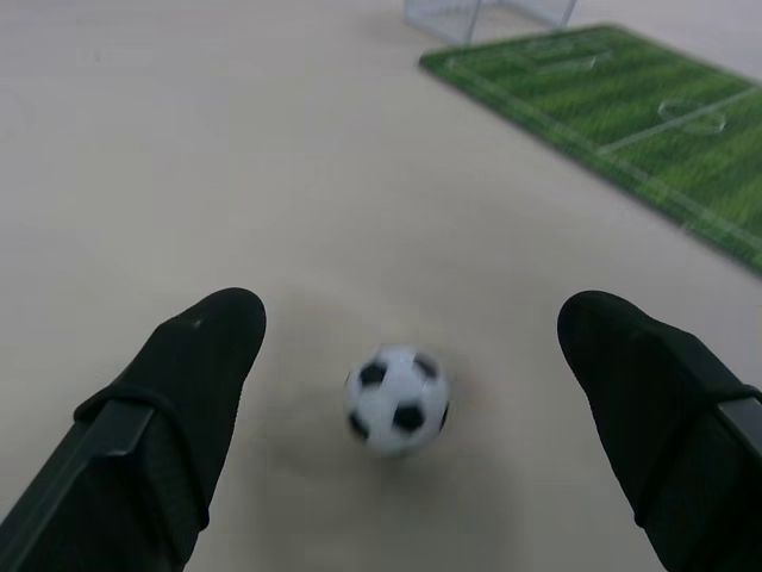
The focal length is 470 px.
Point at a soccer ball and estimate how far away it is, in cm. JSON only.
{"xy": [398, 392], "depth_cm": 9.4}
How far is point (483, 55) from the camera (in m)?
0.28
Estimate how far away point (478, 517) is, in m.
0.10
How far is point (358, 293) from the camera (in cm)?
13.9
